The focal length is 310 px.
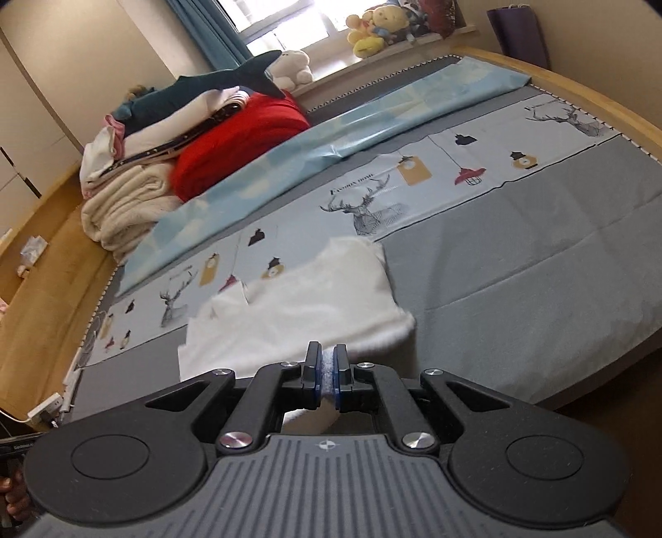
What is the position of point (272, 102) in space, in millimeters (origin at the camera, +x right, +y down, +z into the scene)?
(-222, -693, 1076)

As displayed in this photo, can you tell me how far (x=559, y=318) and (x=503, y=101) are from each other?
2.417 ft

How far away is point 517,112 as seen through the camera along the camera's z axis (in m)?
0.651

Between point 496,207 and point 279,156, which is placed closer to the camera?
point 496,207

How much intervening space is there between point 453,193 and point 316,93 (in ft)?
3.792

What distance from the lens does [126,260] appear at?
4.341ft

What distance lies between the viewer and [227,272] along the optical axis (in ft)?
2.650

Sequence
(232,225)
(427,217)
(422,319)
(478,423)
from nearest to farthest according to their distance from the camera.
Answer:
(478,423)
(422,319)
(427,217)
(232,225)

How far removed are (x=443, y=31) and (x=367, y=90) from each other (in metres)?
0.544

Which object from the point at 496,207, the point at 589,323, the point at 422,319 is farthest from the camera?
the point at 496,207

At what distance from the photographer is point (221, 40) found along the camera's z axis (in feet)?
5.050

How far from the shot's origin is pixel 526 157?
0.538 metres

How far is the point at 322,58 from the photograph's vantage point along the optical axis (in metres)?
1.765

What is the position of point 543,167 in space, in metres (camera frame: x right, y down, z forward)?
(0.442, -0.226, 0.495)

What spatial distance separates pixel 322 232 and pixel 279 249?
122mm

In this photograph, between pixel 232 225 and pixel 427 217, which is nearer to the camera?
pixel 427 217

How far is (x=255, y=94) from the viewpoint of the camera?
44.62 inches

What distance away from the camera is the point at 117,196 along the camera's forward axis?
44.96 inches

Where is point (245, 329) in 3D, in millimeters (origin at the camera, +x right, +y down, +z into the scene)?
(-166, 104, 598)

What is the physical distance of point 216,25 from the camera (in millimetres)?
1471

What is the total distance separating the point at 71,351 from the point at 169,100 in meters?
1.202

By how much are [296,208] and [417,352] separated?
0.568m

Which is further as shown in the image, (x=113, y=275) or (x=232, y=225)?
(x=113, y=275)
